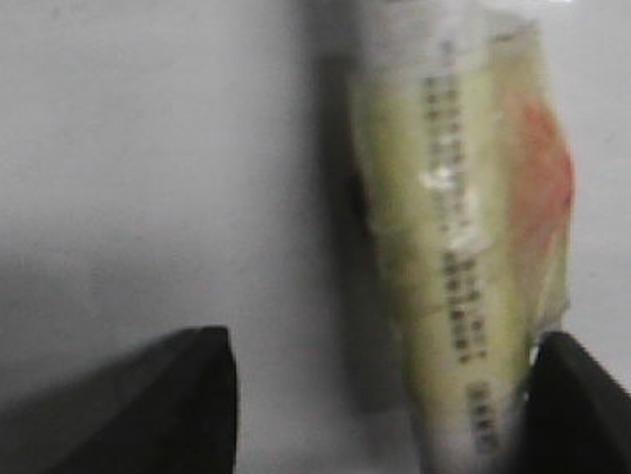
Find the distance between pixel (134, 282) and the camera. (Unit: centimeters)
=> approx. 13 centimeters
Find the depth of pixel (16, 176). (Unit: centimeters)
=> approx. 12 centimeters
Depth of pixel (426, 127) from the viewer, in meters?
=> approx. 0.09 meters
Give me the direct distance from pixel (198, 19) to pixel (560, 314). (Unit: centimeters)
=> approx. 7 centimeters
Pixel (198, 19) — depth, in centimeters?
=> approx. 11 centimeters
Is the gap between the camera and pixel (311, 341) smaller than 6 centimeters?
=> no
